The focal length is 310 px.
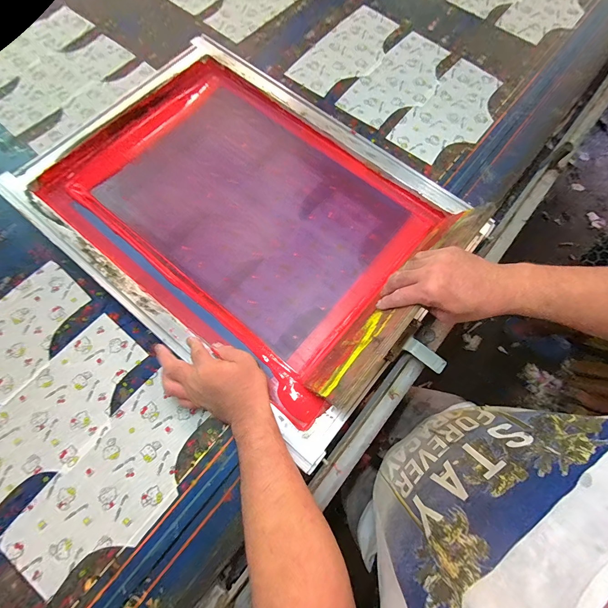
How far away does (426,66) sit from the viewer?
736 millimetres

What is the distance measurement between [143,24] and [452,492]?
44.92 inches

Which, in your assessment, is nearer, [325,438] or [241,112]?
[325,438]

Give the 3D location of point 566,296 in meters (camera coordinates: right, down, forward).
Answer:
(0.283, -0.007, 0.324)

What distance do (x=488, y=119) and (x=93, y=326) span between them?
0.894m

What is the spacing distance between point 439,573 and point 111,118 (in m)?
0.883

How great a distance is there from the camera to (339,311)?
1.714 ft

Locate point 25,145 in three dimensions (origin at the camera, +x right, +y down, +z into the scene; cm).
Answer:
(-57.7, -32.6, 65.8)

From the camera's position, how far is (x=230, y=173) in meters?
0.627

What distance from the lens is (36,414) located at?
470mm

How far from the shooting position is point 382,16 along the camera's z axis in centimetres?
80.8

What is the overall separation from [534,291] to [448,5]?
931 mm

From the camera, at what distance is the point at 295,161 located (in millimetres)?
634

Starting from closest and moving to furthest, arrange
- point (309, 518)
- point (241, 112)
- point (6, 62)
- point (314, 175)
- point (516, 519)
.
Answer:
point (516, 519) → point (309, 518) → point (314, 175) → point (241, 112) → point (6, 62)

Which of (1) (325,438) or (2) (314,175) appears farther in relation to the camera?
(2) (314,175)

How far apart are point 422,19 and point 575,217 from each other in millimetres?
1644

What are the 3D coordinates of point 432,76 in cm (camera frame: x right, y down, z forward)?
(29.7, -52.4, 72.2)

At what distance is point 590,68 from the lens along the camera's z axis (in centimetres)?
78.2

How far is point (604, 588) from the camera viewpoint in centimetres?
16.3

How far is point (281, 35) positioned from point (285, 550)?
3.361 ft

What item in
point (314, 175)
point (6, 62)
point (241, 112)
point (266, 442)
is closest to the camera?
point (266, 442)

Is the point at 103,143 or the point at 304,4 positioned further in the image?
the point at 304,4

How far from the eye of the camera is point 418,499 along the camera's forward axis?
1.025ft
